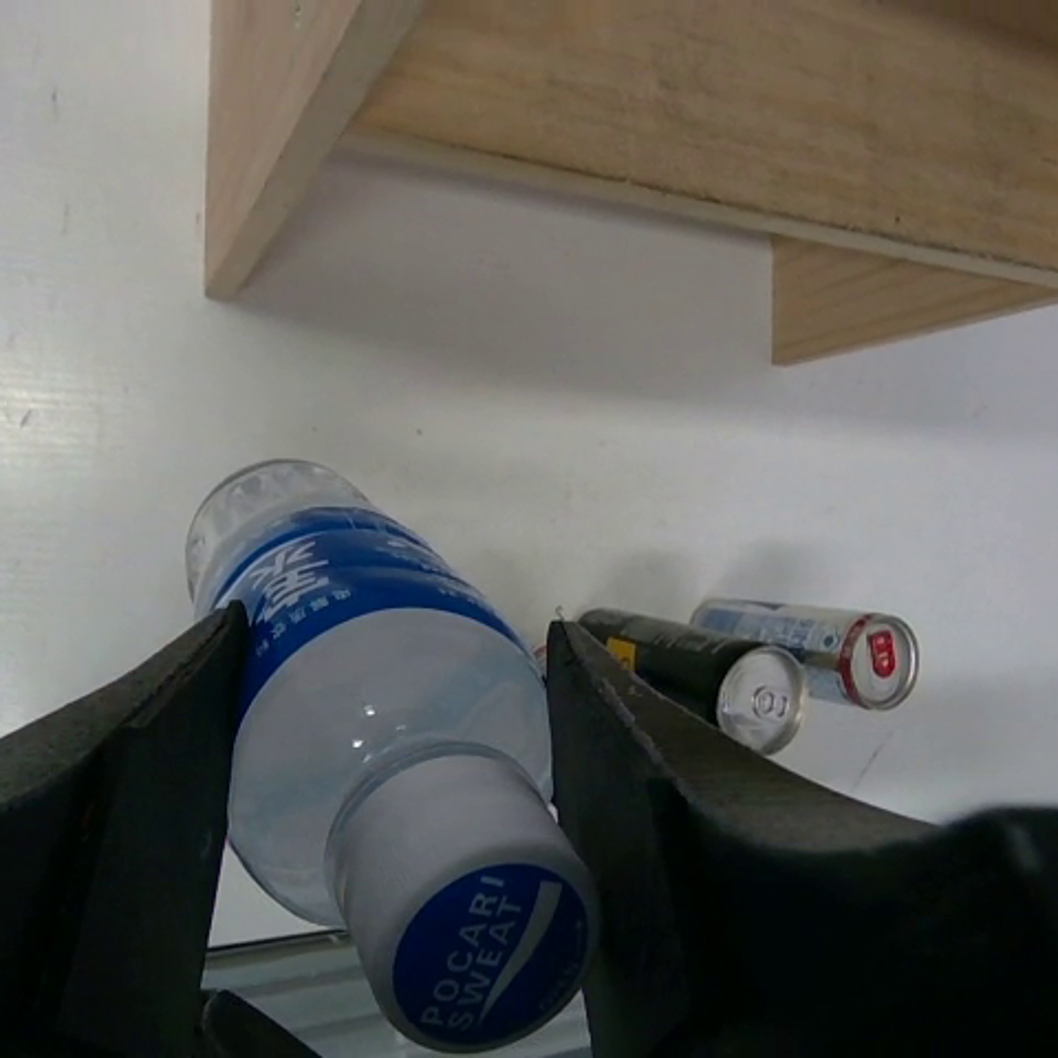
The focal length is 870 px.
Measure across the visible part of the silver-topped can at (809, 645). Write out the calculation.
Physical span ≈ 13.7 cm
Edge pixels: (693, 618), (918, 671)
Span in the image = √((918 - 693)² + (671 - 618)²) = 231 px
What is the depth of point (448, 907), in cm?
10.0
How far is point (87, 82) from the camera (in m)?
0.430
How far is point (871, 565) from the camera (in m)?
0.637
